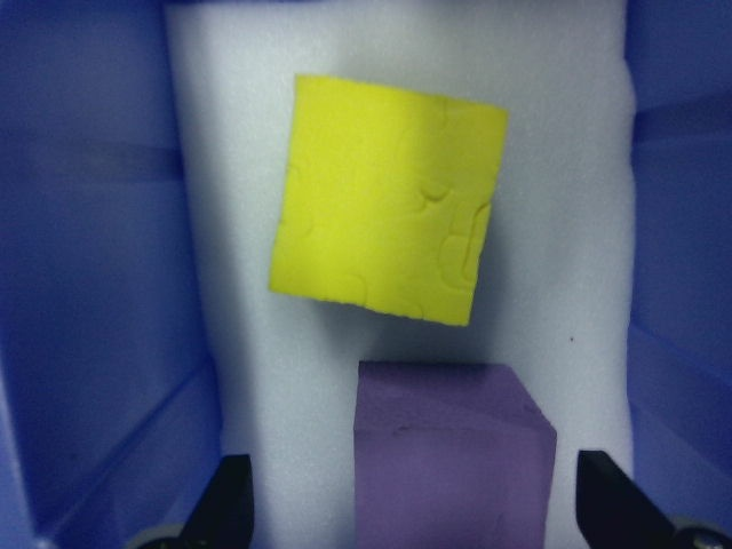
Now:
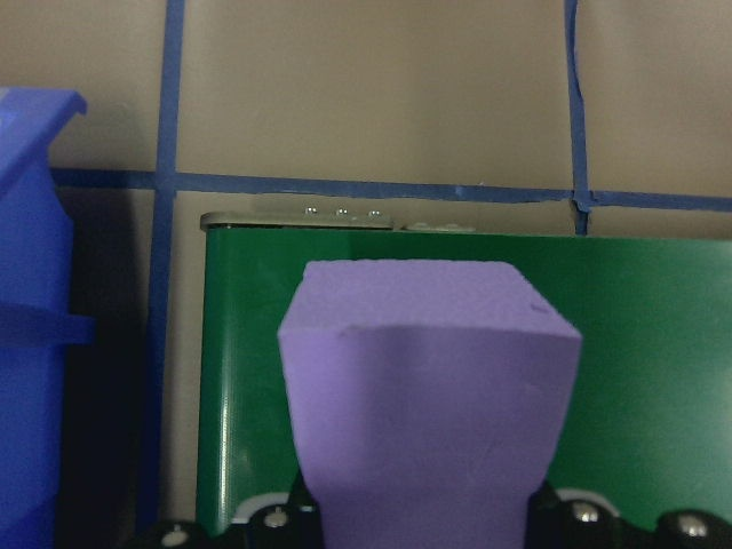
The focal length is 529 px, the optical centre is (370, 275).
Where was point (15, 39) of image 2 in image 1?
out of view
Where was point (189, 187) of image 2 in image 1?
out of view
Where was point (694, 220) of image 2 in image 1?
out of view
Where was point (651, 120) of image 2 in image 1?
out of view
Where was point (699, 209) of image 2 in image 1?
out of view
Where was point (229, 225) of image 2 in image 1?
out of view
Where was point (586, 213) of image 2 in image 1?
out of view
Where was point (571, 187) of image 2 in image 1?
out of view
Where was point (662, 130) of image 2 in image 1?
out of view
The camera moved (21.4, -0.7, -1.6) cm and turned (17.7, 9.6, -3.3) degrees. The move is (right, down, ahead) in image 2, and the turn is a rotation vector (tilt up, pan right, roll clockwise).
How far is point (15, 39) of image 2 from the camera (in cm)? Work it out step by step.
Match in image 1: out of view, so can't triangulate
Depth ≈ 28.4 cm
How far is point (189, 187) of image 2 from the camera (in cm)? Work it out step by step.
Match in image 1: out of view, so can't triangulate
Depth ≈ 28.8 cm
